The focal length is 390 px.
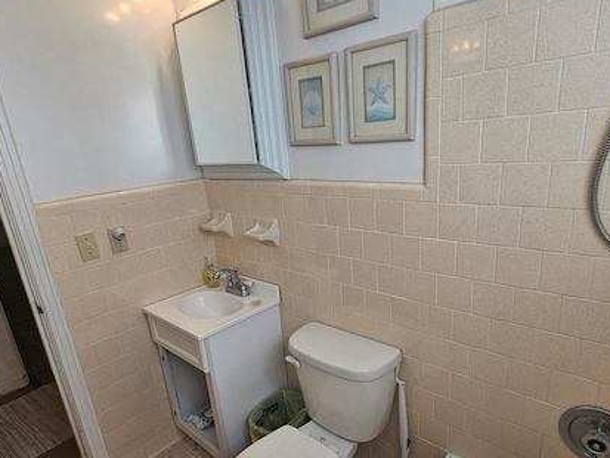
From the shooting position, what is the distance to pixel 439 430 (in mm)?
1307

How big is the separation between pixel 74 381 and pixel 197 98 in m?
1.28

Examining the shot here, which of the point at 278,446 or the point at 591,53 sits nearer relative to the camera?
the point at 591,53

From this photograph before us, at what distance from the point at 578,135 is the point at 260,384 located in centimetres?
148

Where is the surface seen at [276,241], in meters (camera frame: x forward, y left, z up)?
(1.65, 0.12, -0.06)

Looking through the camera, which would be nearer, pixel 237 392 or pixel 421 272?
pixel 421 272

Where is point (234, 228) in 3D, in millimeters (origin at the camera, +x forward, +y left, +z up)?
(1859, 331, -8)

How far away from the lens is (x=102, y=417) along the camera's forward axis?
5.50ft

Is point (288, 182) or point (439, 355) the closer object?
point (439, 355)

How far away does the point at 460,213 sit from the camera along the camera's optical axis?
1117mm

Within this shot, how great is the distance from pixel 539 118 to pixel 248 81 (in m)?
0.96

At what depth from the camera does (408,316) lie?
51.0 inches

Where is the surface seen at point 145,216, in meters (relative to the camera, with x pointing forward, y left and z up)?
(1.76, 0.70, 0.04)

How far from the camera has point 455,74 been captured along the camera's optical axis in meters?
1.06

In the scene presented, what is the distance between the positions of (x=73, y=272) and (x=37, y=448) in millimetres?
1142

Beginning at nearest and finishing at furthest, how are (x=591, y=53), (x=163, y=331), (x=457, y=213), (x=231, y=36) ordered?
(x=591, y=53) → (x=457, y=213) → (x=231, y=36) → (x=163, y=331)

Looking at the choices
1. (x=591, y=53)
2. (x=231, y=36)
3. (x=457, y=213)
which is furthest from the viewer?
(x=231, y=36)

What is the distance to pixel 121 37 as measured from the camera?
5.44ft

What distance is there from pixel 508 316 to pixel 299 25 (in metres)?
1.14

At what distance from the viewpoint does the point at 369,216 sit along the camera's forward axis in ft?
4.34

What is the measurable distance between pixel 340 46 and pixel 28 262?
134 centimetres

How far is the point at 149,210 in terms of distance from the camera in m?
1.77

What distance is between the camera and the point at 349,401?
1281 mm
